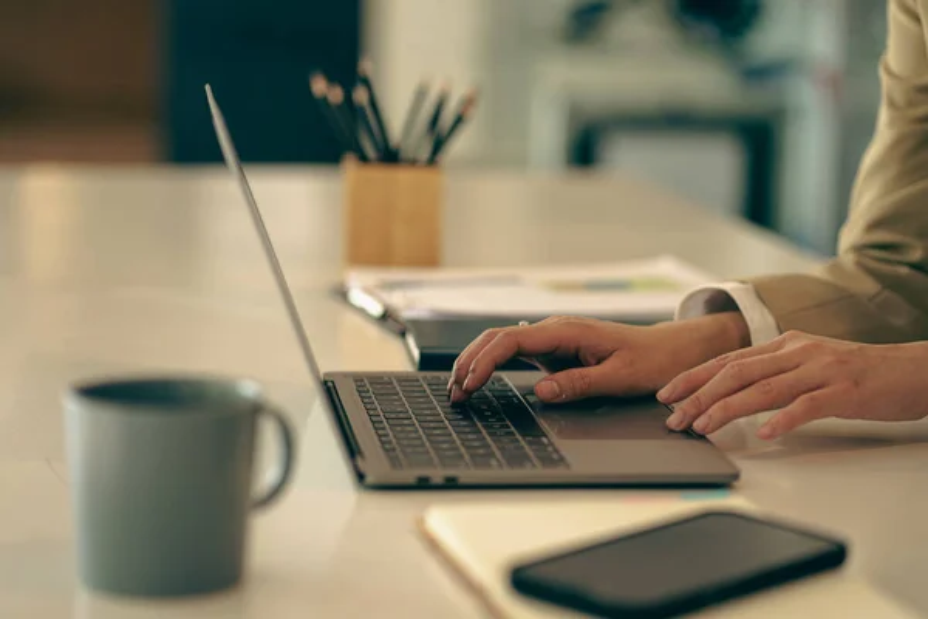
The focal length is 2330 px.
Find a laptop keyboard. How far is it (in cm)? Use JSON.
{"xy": [455, 426], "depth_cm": 132.2}
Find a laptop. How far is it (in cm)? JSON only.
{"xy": [489, 424], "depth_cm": 133.0}
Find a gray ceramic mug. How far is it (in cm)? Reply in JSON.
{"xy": [166, 480], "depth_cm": 106.6}
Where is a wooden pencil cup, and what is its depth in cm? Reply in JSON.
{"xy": [392, 214], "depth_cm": 191.0}
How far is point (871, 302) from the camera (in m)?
1.537
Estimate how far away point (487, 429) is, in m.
1.320
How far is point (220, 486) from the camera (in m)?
1.075
